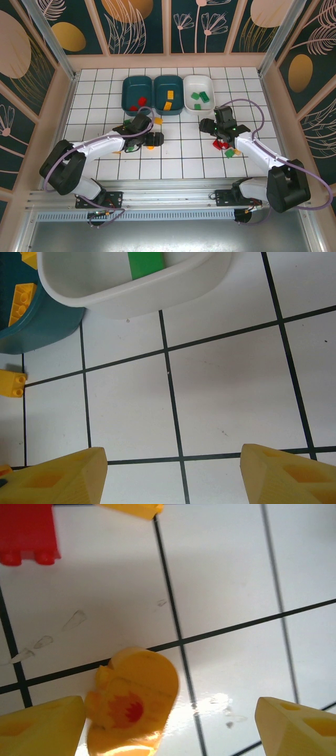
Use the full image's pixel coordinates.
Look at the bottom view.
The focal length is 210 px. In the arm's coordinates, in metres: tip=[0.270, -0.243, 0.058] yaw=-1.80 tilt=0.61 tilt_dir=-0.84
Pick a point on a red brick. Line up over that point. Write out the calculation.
Red brick: pixel (27, 532)
Spot straight below the gripper: (142, 684)
Gap right in the image ≈ -0.064 m
Gap up in the image ≈ 0.085 m
Image right, in the arm's axes = (cos(yaw), sin(yaw)) = (cos(-1.80), sin(-1.80)) = (-0.227, -0.974)
Image up, in the arm's axes = (-sin(yaw), cos(yaw)) = (0.974, -0.227)
Move = gap right × image right + gap up × image up = -0.064 × (-0.227, -0.974) + 0.085 × (0.974, -0.227) = (0.097, 0.043) m
Target = tip + move = (0.270, -0.243) + (0.097, 0.043) = (0.367, -0.200) m
Length of the move = √(0.097² + 0.043²) = 0.106 m
Lined up already (within 0.02 m)? 0.106 ≥ 0.02, so no
